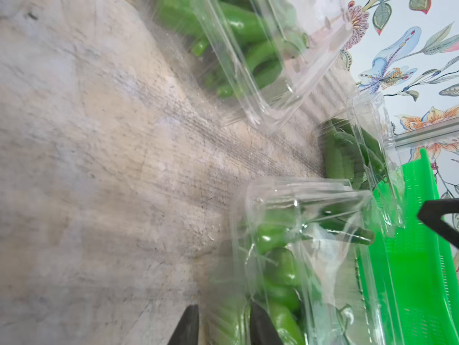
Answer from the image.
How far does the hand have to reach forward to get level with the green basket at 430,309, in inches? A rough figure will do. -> 4 inches
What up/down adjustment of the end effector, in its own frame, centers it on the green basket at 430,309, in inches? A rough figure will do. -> down by 6 inches
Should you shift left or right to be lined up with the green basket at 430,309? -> right
